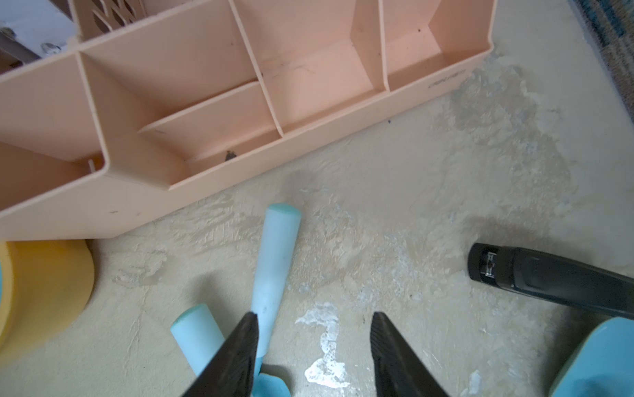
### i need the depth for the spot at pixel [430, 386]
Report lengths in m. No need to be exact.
The camera sees the spot at pixel [430, 386] at a depth of 0.06 m.

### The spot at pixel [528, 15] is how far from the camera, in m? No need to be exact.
From where the picture was taken, the spot at pixel [528, 15] is about 0.23 m away.

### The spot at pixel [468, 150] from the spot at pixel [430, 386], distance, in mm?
The segment joining the spot at pixel [468, 150] and the spot at pixel [430, 386] has a length of 200 mm.

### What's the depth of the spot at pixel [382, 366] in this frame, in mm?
The spot at pixel [382, 366] appears at a camera distance of 83 mm.

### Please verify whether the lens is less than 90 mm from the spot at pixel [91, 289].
No

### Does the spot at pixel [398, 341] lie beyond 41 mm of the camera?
Yes

